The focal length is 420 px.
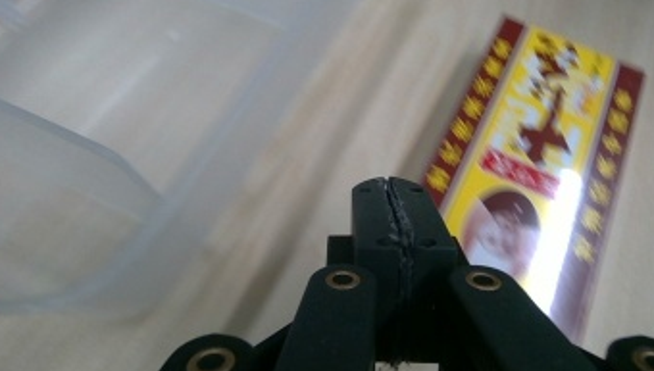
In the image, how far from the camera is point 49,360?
0.130 meters

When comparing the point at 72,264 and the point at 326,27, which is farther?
the point at 326,27

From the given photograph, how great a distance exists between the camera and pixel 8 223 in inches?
5.88

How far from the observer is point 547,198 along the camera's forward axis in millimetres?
127

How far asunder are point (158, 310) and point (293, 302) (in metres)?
0.043

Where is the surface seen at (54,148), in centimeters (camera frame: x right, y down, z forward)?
(-10.2, -1.4, 16.3)

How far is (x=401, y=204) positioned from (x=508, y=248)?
0.156 feet

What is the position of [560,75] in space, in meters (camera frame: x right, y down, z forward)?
(0.087, -0.041, 0.150)

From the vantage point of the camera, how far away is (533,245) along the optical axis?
121mm

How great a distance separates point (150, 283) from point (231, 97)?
0.259 feet

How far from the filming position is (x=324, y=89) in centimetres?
17.6

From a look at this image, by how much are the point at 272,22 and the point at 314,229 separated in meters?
0.103

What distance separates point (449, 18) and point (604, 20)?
7.8 cm

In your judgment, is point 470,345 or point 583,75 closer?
point 470,345

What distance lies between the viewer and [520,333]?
56mm

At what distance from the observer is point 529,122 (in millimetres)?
140

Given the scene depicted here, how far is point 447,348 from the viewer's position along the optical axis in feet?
0.241

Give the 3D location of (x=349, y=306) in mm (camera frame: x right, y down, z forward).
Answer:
(4, 19, 65)

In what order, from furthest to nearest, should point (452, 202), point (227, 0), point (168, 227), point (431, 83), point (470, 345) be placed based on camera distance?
point (227, 0) > point (431, 83) > point (168, 227) > point (452, 202) > point (470, 345)

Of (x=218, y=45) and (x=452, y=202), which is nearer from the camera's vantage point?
(x=452, y=202)

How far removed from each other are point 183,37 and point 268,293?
0.121 metres

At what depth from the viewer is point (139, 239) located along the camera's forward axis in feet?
0.480

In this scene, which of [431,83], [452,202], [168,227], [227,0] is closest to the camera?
[452,202]
